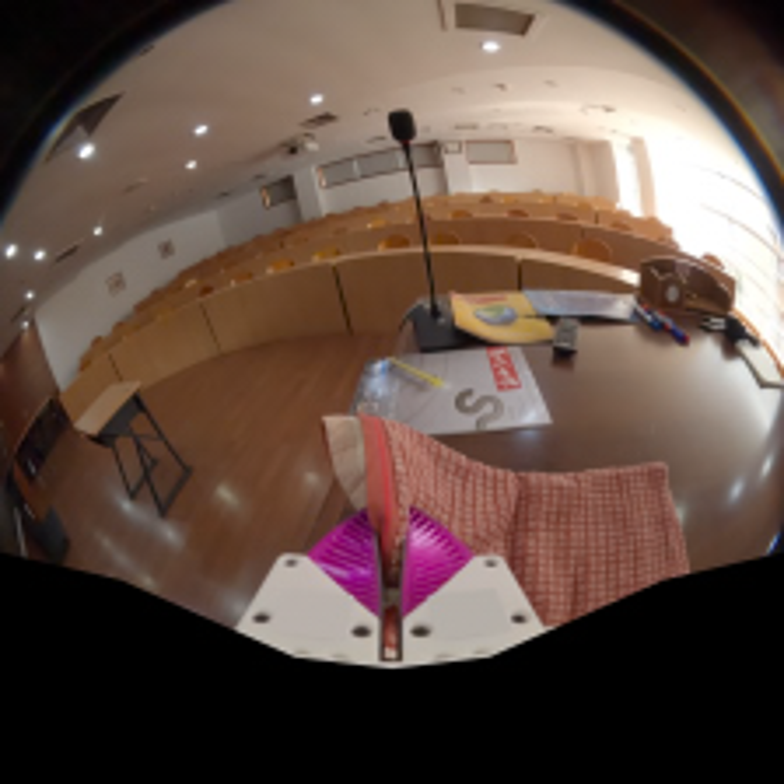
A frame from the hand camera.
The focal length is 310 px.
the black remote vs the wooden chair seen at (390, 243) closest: black remote
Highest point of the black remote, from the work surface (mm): 15
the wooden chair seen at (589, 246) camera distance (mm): 2060
